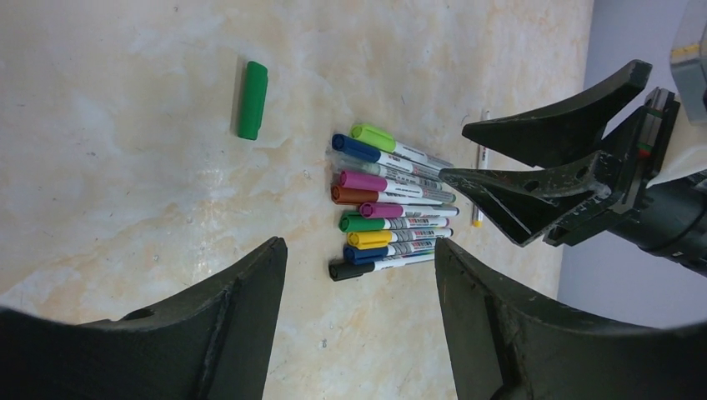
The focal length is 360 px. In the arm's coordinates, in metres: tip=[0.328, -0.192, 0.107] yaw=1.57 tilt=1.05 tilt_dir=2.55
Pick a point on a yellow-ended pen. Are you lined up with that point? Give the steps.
Yellow-ended pen: pixel (374, 239)
Where the gripper would land if lowered straight down: (251, 224)
Error right in the picture ~ 0.100 m
Error up in the picture ~ -0.020 m
Picture right, in the arm's axes = (cos(yaw), sin(yaw)) = (cos(1.57), sin(1.57)) = (0.001, 1.000)
Picture up, in the arm's axes = (-sin(yaw), cos(yaw)) = (-1.000, 0.001)
Move = error right * picture right + error up * picture up = 0.100 * (0.001, 1.000) + (-0.020) * (-1.000, 0.001) = (0.020, 0.100) m
Goal = tip + move = (0.328, -0.192) + (0.020, 0.100) = (0.348, -0.092) m
Length of the move = sqrt(0.020**2 + 0.100**2) = 0.102 m
Lined up (within 0.02 m)? 0.102 >= 0.02, so no
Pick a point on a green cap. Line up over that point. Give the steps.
Green cap: pixel (352, 222)
Where the gripper would land if lowered straight down: (251, 224)
Error right in the picture ~ 0.075 m
Error up in the picture ~ -0.005 m
Picture right, in the arm's axes = (cos(yaw), sin(yaw)) = (cos(1.57), sin(1.57)) = (0.001, 1.000)
Picture up, in the arm's axes = (-sin(yaw), cos(yaw)) = (-1.000, 0.001)
Move = error right * picture right + error up * picture up = 0.075 * (0.001, 1.000) + (-0.005) * (-1.000, 0.001) = (0.005, 0.075) m
Goal = tip + move = (0.328, -0.192) + (0.005, 0.075) = (0.333, -0.117) m
Length of the move = sqrt(0.005**2 + 0.075**2) = 0.075 m
Already lined up (within 0.02 m)? 0.075 >= 0.02, so no
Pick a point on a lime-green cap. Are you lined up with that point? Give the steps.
Lime-green cap: pixel (367, 133)
Where the gripper would land if lowered straight down: (251, 224)
Error right in the picture ~ 0.085 m
Error up in the picture ~ 0.060 m
Picture right, in the arm's axes = (cos(yaw), sin(yaw)) = (cos(1.57), sin(1.57)) = (0.001, 1.000)
Picture up, in the arm's axes = (-sin(yaw), cos(yaw)) = (-1.000, 0.001)
Move = error right * picture right + error up * picture up = 0.085 * (0.001, 1.000) + 0.060 * (-1.000, 0.001) = (-0.060, 0.085) m
Goal = tip + move = (0.328, -0.192) + (-0.060, 0.085) = (0.268, -0.107) m
Length of the move = sqrt((-0.060)**2 + 0.085**2) = 0.104 m
Lined up (within 0.02 m)? 0.104 >= 0.02, so no
